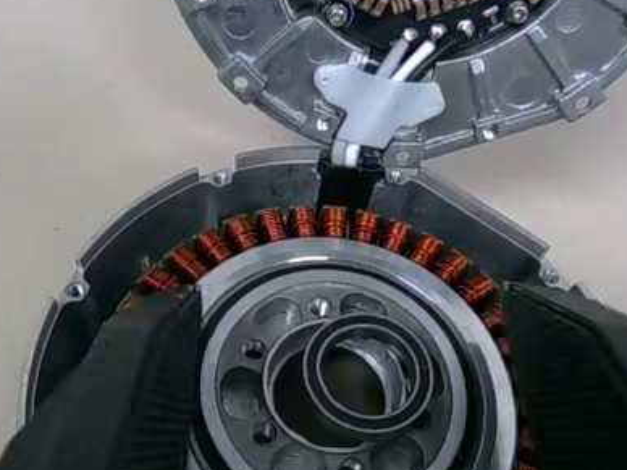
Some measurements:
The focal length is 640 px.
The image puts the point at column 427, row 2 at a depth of 4.5 inches.
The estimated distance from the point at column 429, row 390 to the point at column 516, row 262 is 1.2 inches.
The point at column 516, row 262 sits 4.7 inches from the camera.
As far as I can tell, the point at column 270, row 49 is 4.4 inches from the camera.
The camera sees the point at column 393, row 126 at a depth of 4.7 inches.
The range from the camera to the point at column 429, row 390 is 4.1 inches.
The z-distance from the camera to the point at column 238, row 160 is 4.7 inches.
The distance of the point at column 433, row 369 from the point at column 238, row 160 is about 2.0 inches.
